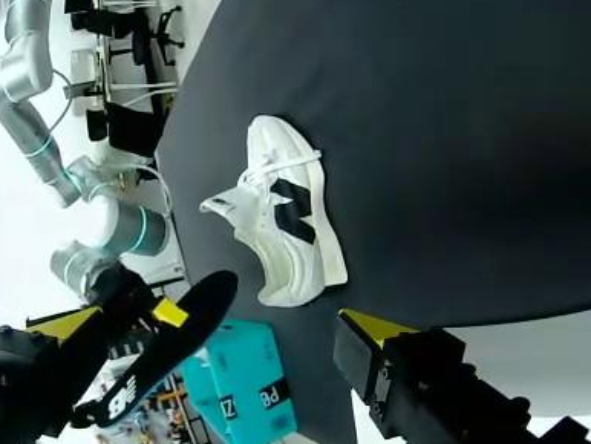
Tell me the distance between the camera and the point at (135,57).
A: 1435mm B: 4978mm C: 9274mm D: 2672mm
D
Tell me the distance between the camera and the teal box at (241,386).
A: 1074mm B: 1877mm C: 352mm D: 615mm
D
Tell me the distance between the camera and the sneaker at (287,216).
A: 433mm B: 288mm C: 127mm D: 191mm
A
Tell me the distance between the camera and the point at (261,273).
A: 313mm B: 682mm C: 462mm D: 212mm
B
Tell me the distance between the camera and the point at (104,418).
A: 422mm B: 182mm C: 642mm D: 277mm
D
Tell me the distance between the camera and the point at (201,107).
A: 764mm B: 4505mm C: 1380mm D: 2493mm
A
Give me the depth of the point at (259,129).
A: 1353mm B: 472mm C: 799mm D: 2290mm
B
